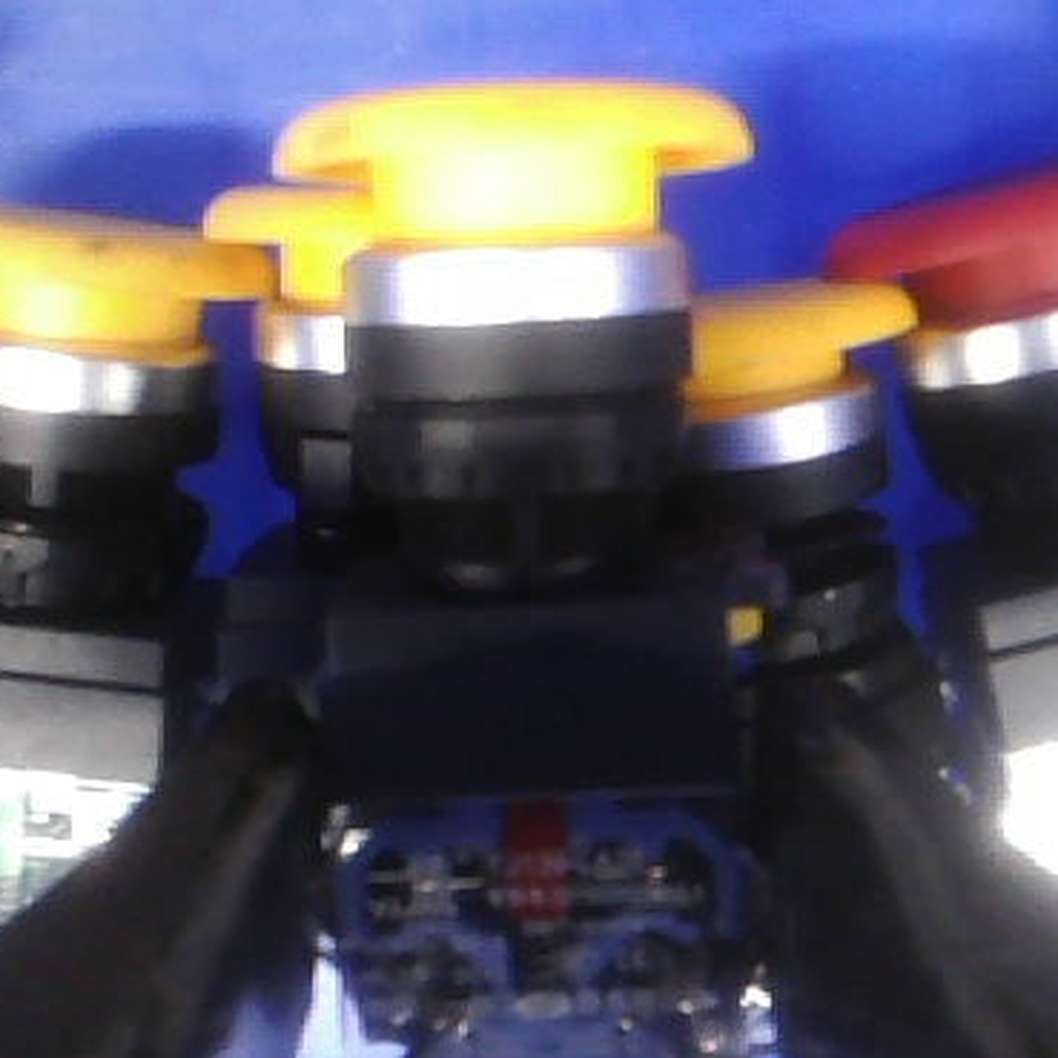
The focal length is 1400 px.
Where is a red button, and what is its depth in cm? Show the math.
Position in the image: (1025, 248)
Opposite edges: (1015, 182), (1047, 307)
Span in pixels = sqrt((1047 - 1015)^2 + (307 - 182)^2) = 129 px
Physical span ≈ 1.2 cm
Depth = focal length * physical span / span in pixels = 1400 * 1.2 / 129 = 13.0 cm
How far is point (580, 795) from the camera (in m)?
0.110
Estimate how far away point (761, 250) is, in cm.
16.1
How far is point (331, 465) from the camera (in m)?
0.138
